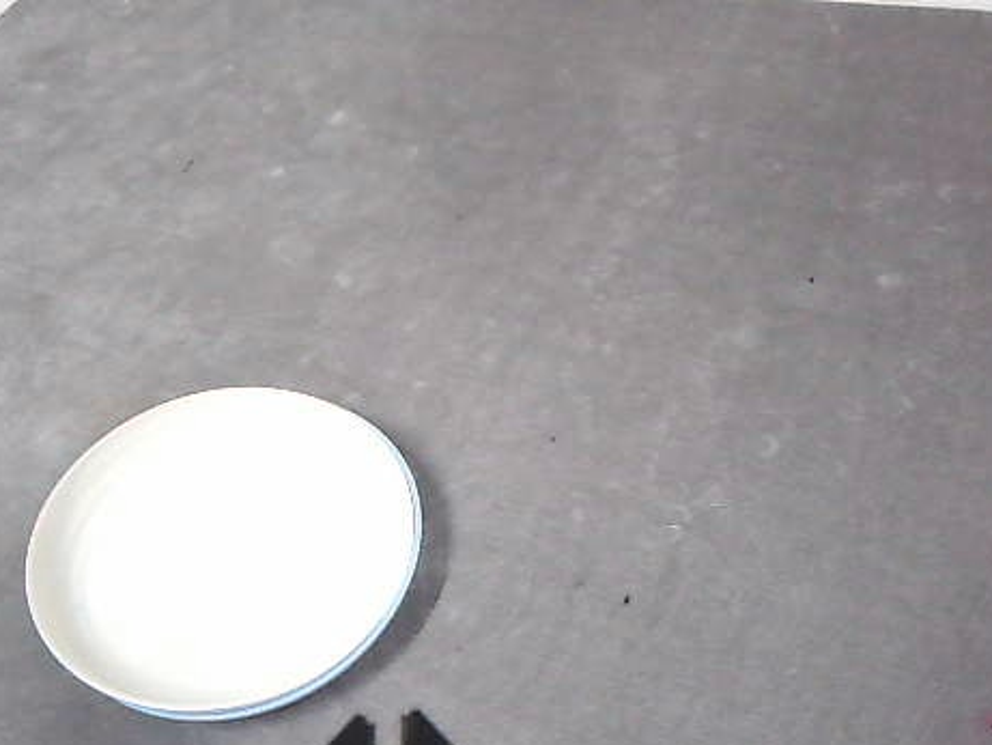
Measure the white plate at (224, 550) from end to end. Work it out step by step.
Physical size ≈ 21.3 cm
Opposite edges: (29, 553), (418, 553)
Apparent size = 418 − 29 = 389 px
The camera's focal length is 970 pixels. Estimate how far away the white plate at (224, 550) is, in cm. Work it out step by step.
Distance from the camera = focal length × physical size ÷ apparent size = 970 × 21.3 ÷ 389 = 53.1 cm
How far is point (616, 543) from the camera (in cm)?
48.9
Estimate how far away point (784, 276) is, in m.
0.568
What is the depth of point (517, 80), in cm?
72.0
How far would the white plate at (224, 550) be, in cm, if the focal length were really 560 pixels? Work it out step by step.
Distance from the camera = focal length × physical size ÷ apparent size = 560 × 21.3 ÷ 389 = 30.7 cm
